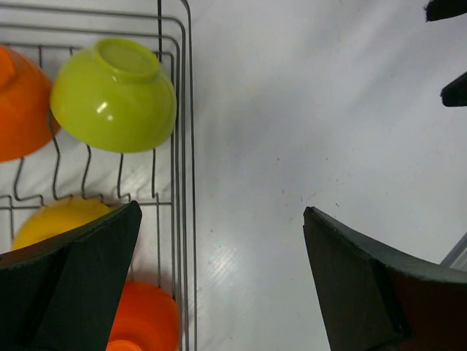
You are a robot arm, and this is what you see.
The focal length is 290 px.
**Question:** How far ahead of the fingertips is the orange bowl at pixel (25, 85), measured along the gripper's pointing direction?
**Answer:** roughly 12.4 cm

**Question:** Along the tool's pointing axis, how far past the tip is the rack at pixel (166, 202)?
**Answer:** roughly 11.5 cm

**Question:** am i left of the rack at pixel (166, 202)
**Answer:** nope

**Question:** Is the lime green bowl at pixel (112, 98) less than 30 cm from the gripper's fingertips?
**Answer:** yep

